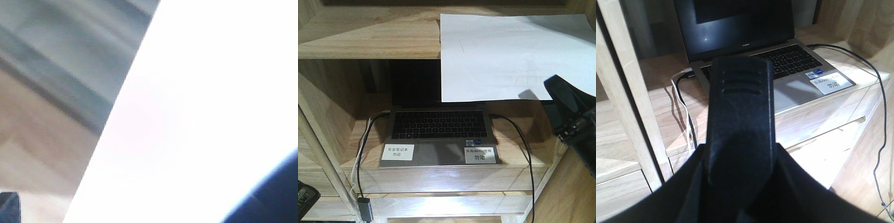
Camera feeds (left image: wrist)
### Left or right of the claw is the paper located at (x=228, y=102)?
Right

